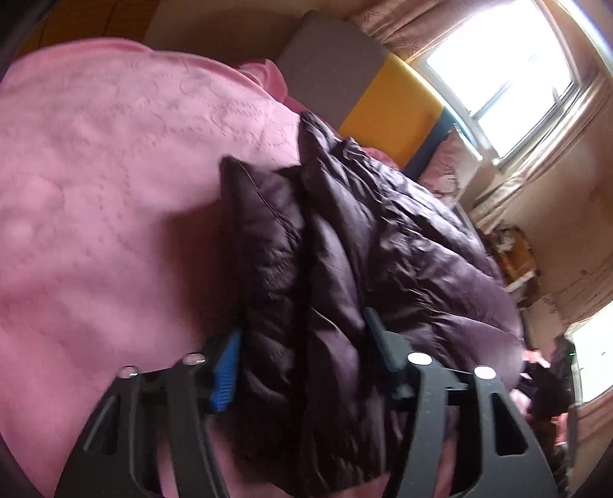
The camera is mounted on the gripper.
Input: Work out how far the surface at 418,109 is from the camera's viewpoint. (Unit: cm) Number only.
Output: 82.6
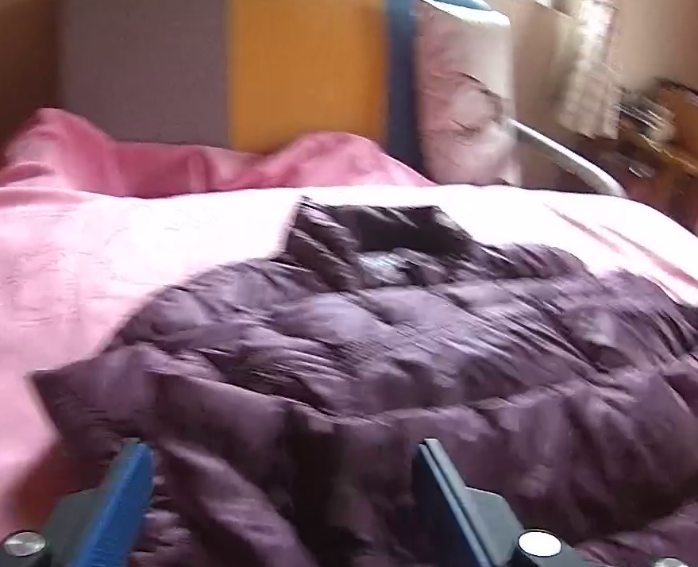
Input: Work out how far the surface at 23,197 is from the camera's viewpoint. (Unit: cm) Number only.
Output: 44.6
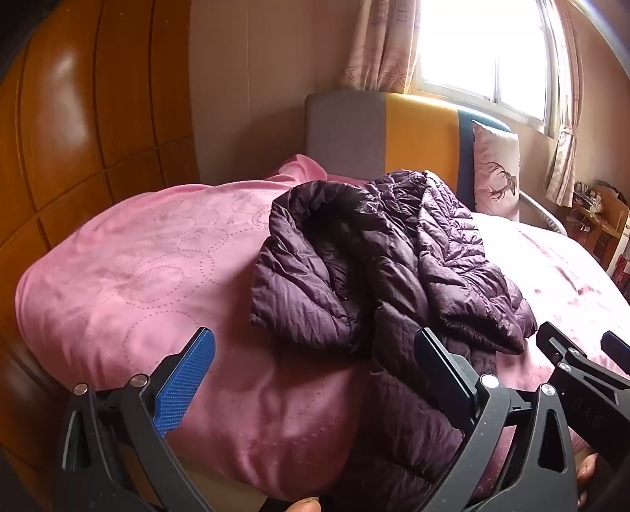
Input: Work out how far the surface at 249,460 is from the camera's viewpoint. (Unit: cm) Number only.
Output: 15.4
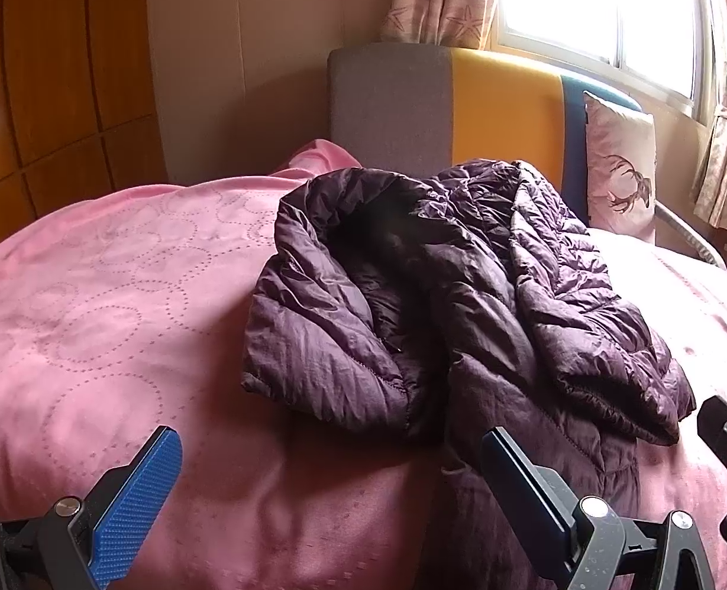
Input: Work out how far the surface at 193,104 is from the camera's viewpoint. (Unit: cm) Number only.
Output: 126.4
